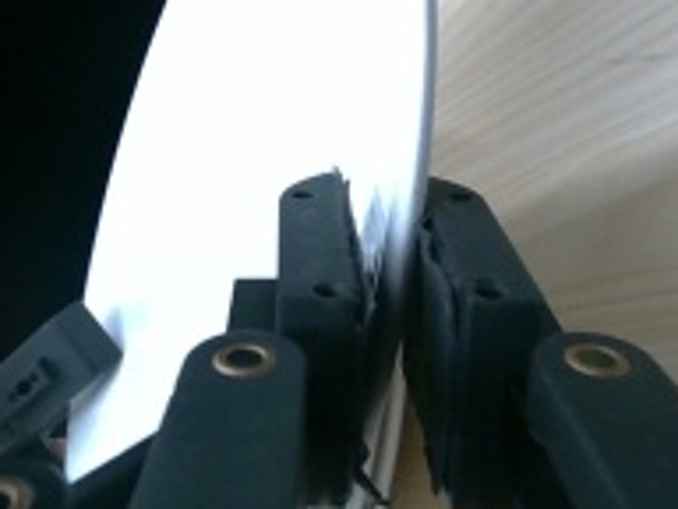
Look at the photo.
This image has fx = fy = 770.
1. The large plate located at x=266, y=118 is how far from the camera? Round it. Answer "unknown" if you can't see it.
From the viewpoint of this photo, the large plate located at x=266, y=118 is 22 cm away.
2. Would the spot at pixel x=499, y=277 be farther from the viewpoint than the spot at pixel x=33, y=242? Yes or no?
No.
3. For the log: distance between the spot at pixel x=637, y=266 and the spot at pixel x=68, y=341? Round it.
The spot at pixel x=68, y=341 lies at a distance from the spot at pixel x=637, y=266 of about 17 cm.
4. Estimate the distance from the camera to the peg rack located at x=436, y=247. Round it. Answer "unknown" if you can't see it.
unknown
